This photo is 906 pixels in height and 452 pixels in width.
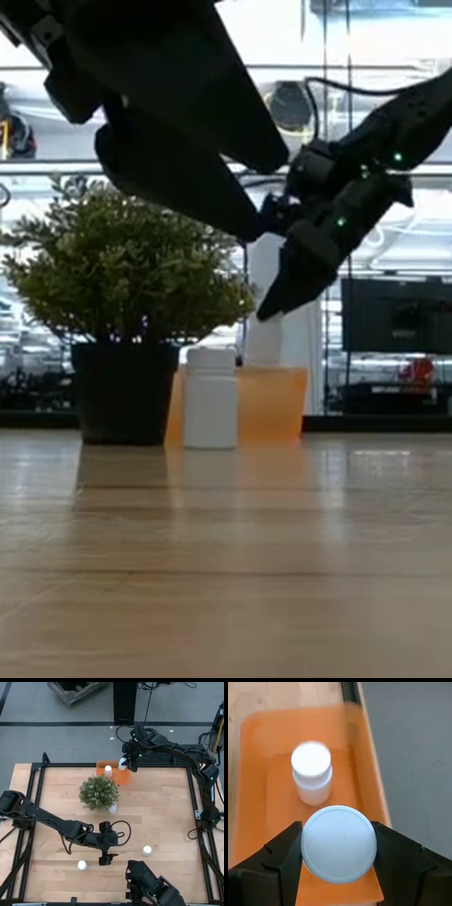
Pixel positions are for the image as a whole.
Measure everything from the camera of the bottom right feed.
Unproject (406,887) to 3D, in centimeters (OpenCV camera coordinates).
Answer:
(2.2, 3.1, 7.0)

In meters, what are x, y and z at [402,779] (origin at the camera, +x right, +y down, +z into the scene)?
(0.340, -0.081, 1.169)

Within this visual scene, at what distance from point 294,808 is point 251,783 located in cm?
5.9

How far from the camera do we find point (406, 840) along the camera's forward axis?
83 millimetres

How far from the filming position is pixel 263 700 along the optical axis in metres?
0.29

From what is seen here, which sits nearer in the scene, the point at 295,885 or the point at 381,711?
the point at 295,885

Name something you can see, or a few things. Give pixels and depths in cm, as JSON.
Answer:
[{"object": "basket", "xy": [255, 794], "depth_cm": 20.7}]

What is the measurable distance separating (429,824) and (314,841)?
1.11m

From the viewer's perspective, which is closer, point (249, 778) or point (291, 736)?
point (249, 778)

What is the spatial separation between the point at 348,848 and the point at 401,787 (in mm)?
1104

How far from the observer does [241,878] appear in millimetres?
37

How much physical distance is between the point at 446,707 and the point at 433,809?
720mm

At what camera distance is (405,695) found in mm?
1399

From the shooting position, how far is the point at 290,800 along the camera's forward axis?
239mm

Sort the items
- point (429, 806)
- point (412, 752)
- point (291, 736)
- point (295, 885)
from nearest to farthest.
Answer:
1. point (295, 885)
2. point (291, 736)
3. point (429, 806)
4. point (412, 752)

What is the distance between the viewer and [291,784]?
247 millimetres

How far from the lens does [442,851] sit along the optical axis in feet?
3.44

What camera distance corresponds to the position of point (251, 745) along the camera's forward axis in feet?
0.69
